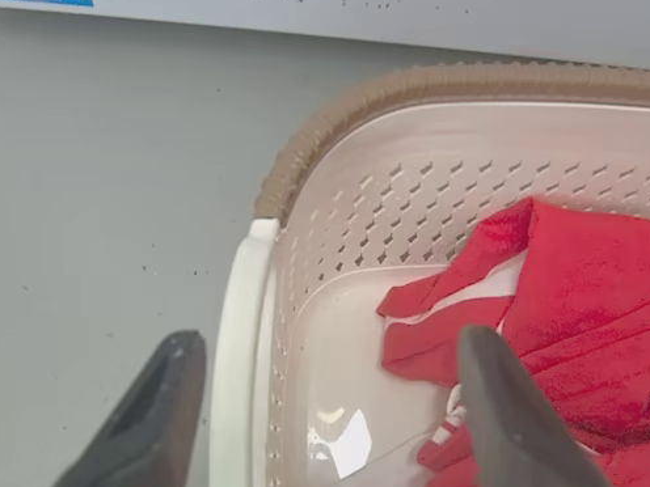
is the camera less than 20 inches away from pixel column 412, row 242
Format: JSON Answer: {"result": true}
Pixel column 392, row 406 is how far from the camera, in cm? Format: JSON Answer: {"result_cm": 34.5}
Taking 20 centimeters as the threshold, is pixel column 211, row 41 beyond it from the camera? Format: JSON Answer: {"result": true}
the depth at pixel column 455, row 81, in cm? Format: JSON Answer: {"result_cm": 24.1}
